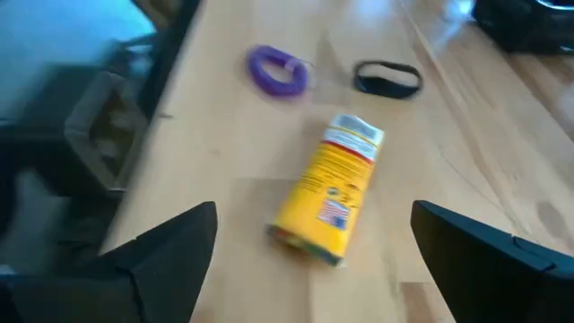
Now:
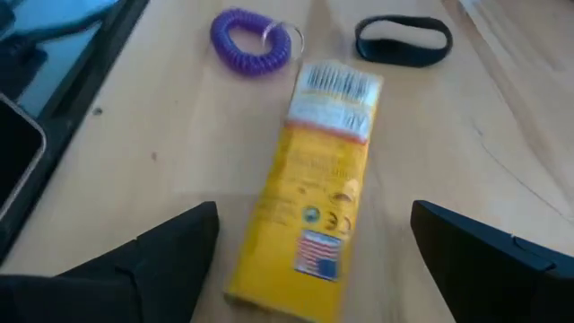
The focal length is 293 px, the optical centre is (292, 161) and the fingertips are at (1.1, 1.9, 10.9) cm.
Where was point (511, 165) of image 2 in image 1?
[462, 171]
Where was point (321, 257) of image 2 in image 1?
[336, 215]
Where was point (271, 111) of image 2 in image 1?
[294, 124]
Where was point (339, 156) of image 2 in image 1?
[355, 165]
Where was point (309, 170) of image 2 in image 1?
[335, 167]
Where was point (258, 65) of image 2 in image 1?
[285, 90]
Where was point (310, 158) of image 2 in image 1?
[336, 161]
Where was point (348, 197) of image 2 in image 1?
[358, 188]
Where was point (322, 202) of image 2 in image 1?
[341, 186]
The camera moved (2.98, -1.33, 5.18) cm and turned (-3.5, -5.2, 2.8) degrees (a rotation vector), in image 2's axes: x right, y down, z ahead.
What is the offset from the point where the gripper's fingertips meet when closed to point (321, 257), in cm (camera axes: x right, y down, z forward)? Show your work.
In image 1: (336, 215)
Lens distortion: small
With the camera's turn undone = (336, 215) rotated by (3.5, 5.2, -2.8) degrees = (365, 195)
Disparity in y = 195 - 257 = -62 px
Pixels from centre = 195 - 161 = 34 px
Depth = (focal length · move down - pixels from centre · move ahead) / disparity = (293 · (-1.33) - 34 · 5.18) / (-62) = (-389.69 - 176.12) / (-62) = -565.81 / (-62) = 9.1 cm
Right of the camera = (x - centre x) · depth / focal length = (321 - 292) · 9.1 / 293 = 0.9 cm
Down from the camera = (y - centre y) · depth / focal length = (257 - 161) · 9.1 / 293 = 3.0 cm
From the fingertips = (right, down, depth) - fingertips = (0.9, 3.0, 9.1) - (1.1, 1.9, 10.9) = (-0.2, 1.1, -1.8) cm
If I closed now, would that point be between the fingertips? yes
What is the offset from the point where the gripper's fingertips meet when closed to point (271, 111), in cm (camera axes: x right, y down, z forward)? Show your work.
In image 1: (294, 124)
Lens distortion: small
With the camera's turn undone = (294, 124) rotated by (3.5, 5.2, -2.8) degrees = (319, 105)
Disparity in x = 319 - 271 = 48 px
Pixels from centre = 319 - 292 = 27 px
Depth = (focal length · move right - pixels from centre · move ahead) / disparity = (293 · 2.98 - 27 · 5.18) / 48 = (873.14 - 139.86) / 48 = 733.28 / 48 = 15.3 cm
Right of the camera = (x - centre x) · depth / focal length = (271 - 292) · 15.3 / 293 = -1.1 cm
Down from the camera = (y - centre y) · depth / focal length = (111 - 161) · 15.3 / 293 = -2.6 cm
From the fingertips = (right, down, depth) - fingertips = (-1.1, -2.6, 15.3) - (1.1, 1.9, 10.9) = (-2.2, -4.5, 4.4) cm
If I closed now, would that point be between the fingertips? no
